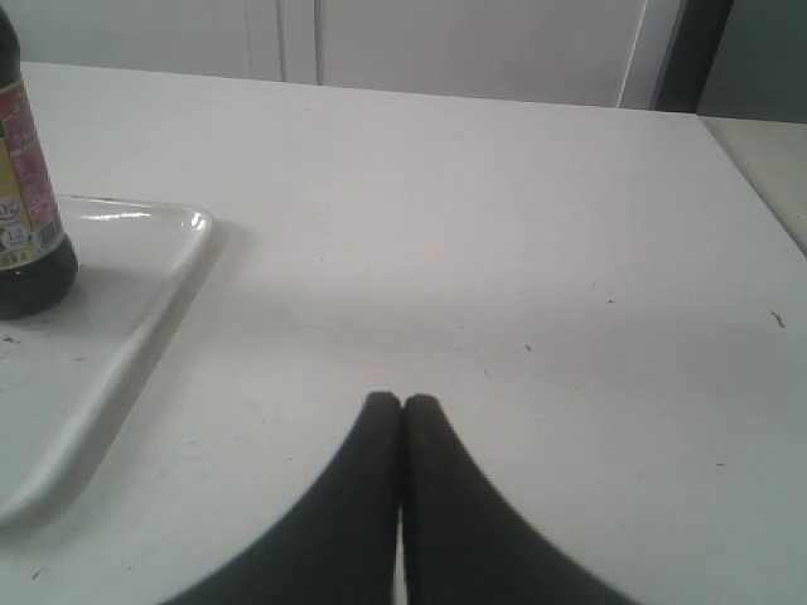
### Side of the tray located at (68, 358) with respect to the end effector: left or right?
left

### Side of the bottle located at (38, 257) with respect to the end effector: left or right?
left

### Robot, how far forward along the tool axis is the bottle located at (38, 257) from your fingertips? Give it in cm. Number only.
22.6

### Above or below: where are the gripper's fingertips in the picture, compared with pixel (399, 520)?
above

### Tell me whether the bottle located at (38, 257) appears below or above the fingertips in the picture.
above

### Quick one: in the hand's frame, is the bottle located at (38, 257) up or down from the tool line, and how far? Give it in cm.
3.8 down

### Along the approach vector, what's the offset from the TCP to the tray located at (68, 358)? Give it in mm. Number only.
201

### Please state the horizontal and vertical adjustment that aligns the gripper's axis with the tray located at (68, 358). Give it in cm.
17.6 left; 8.7 down

